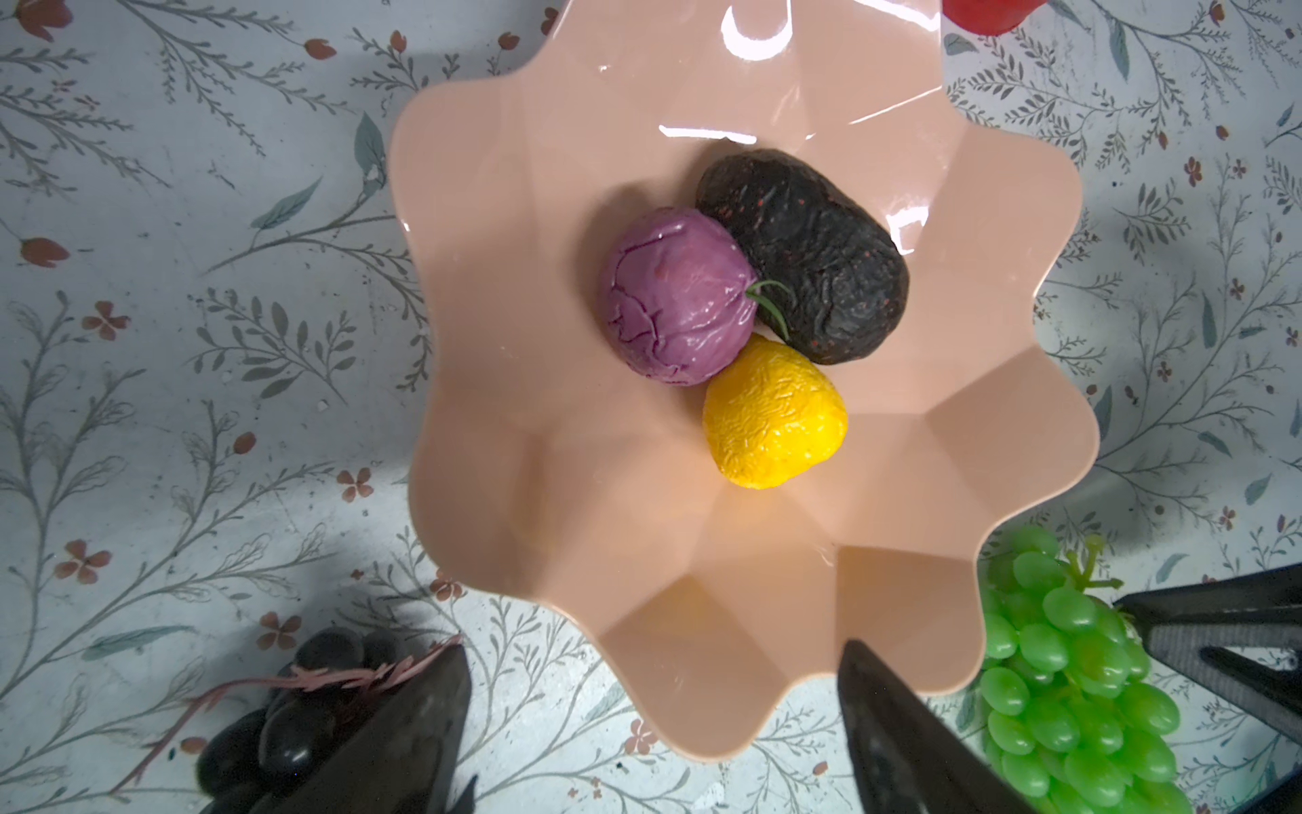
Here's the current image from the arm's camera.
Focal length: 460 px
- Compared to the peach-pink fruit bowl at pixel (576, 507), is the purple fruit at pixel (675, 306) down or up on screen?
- Up.
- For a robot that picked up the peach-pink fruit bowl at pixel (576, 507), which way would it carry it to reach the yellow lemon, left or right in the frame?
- Right.
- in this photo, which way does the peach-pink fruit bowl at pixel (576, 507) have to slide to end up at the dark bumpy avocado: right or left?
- Right.
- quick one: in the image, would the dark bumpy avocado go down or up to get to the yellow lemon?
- Down.
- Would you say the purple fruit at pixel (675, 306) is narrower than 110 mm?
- Yes.
